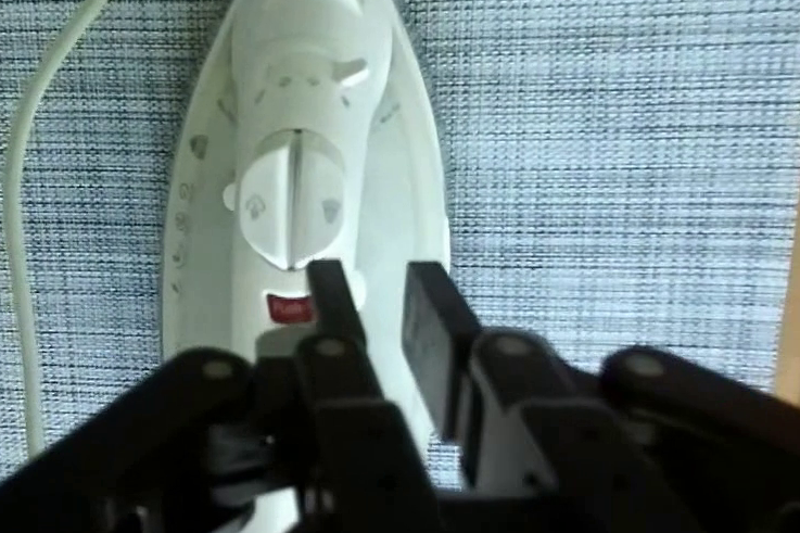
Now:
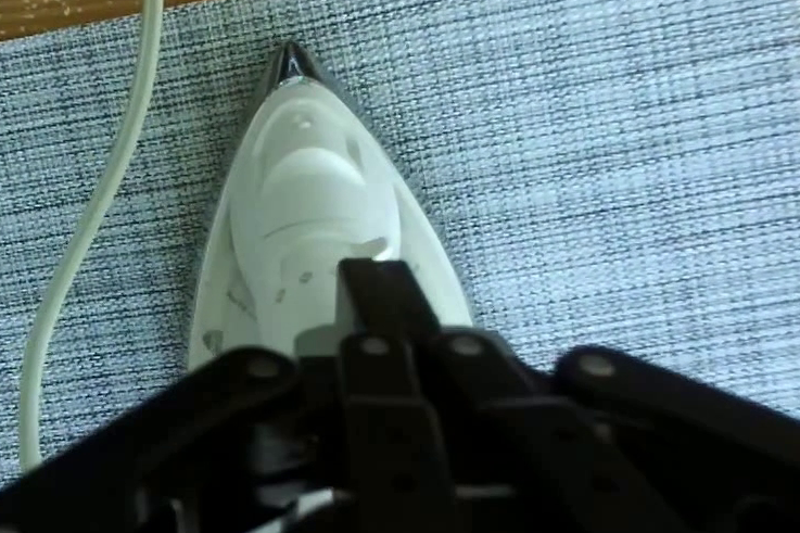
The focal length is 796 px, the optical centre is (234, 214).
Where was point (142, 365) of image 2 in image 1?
[133, 166]
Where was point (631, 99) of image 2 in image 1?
out of view
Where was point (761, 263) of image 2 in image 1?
[727, 164]
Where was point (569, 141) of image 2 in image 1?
[572, 17]
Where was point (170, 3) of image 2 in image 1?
out of view
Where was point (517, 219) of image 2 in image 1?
[506, 85]
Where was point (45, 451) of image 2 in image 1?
[33, 230]
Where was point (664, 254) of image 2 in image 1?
[638, 141]
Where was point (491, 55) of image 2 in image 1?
out of view
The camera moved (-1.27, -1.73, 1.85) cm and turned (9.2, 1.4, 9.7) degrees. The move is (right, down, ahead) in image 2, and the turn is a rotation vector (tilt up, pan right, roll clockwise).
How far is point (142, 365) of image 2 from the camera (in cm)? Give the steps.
In image 1: (133, 166)
Lens distortion: small
Without the rotation = (133, 166) rotated by (-9.2, -1.4, -9.7) degrees = (117, 313)
Parallax in y = 313 - 365 = -52 px
Pixels from centre = 313 - 214 = 99 px
Depth = (focal length * move down - pixels from centre * move ahead) / parallax = (796 * (-1.73) - 99 * 1.85) / (-52) = (-1377.08 - 183.15) / (-52) = -1560.23 / (-52) = 30.0 cm
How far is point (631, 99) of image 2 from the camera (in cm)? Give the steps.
In image 1: out of view, so can't triangulate
Depth by eye ≈ 27.3 cm
